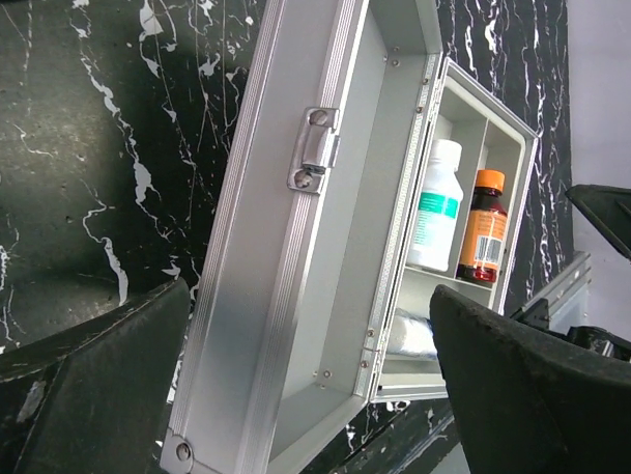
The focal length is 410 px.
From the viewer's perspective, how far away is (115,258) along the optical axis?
0.918 ft

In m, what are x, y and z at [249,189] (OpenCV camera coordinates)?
(-0.024, -0.017, 0.145)

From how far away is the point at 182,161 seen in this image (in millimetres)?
301

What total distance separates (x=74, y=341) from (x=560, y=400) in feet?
0.320

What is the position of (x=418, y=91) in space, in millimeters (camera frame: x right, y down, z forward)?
(72, -102, 286)

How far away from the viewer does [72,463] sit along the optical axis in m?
0.078

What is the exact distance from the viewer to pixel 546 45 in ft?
2.041

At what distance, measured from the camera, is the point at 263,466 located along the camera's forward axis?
13.3 centimetres

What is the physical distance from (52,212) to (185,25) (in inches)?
6.32

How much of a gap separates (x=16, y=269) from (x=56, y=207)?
0.144ft

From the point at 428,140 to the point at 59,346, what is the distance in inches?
10.24

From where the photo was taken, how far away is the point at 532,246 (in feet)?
2.189

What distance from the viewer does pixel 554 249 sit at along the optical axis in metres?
0.726

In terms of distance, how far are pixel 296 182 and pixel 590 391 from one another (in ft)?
0.319

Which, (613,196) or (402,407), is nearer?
(613,196)

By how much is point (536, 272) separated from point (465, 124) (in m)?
0.441

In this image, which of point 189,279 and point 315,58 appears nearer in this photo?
point 315,58

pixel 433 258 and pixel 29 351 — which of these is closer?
pixel 29 351

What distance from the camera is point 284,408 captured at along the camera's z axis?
0.225 meters

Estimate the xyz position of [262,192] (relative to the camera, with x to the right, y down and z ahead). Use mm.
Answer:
(-18, -16, 142)

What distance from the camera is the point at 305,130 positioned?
0.136m

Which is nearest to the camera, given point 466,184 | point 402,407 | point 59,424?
point 59,424

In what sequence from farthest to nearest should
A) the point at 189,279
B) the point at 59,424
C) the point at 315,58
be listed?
the point at 189,279 > the point at 315,58 > the point at 59,424
